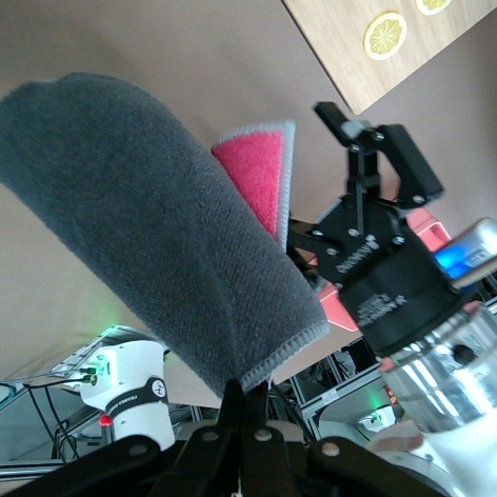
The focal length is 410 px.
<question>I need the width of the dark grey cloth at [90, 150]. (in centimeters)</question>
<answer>7.8</answer>
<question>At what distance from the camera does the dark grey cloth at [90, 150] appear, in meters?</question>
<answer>0.193</answer>
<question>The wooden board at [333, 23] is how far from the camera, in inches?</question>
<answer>20.0</answer>
